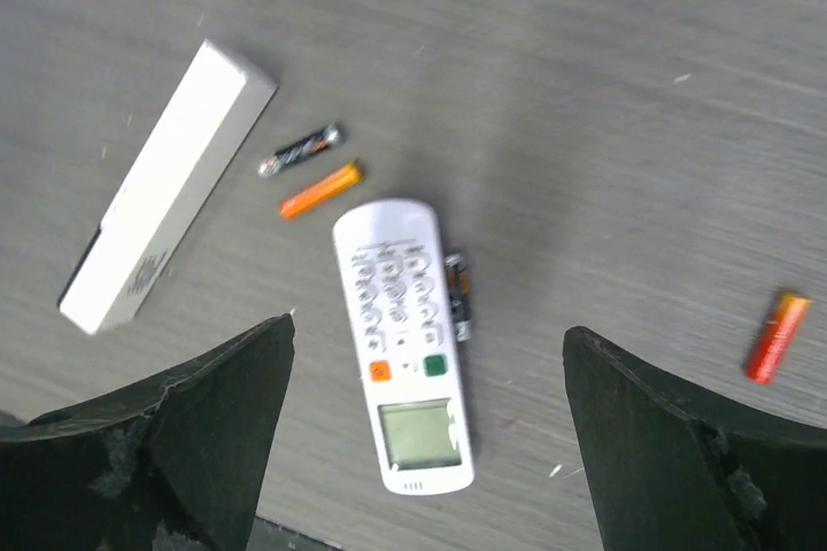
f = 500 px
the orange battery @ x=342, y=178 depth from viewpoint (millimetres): 230
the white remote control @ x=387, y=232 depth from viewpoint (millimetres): 220
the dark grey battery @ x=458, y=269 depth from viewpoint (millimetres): 236
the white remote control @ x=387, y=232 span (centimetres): 14.5
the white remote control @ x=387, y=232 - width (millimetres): 47
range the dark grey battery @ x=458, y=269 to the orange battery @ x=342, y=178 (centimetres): 6.9
